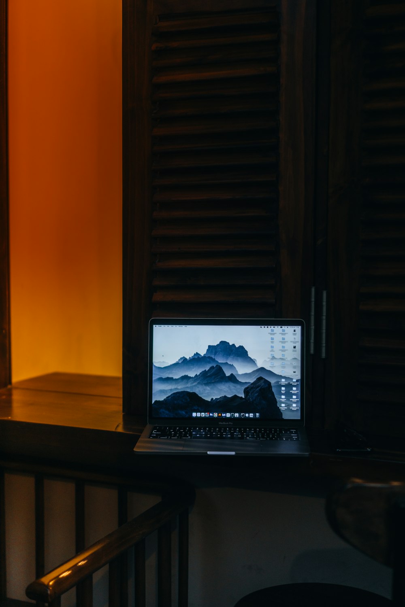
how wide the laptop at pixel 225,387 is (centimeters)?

30.1 cm

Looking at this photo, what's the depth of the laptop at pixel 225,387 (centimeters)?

154.1 cm

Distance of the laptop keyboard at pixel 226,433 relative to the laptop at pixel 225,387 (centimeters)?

9.5 cm

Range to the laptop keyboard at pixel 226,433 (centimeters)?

148.9 cm

